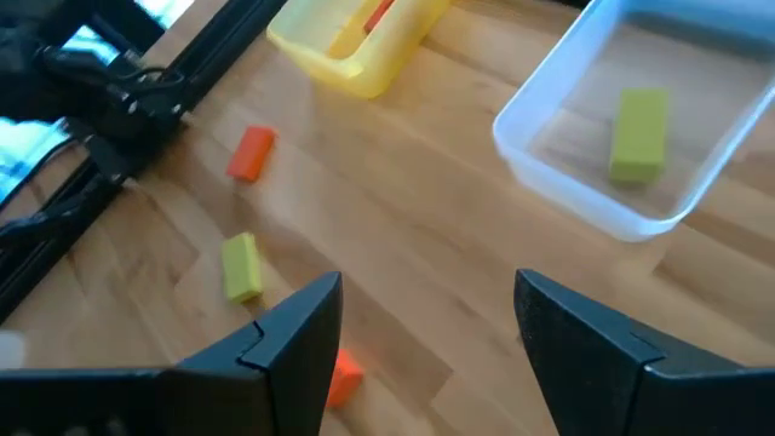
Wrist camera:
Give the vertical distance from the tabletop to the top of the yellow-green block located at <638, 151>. Roughly 1.3 inches.
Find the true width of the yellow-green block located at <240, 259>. Roughly 1.3 inches.
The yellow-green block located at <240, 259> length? Roughly 2.5 inches.
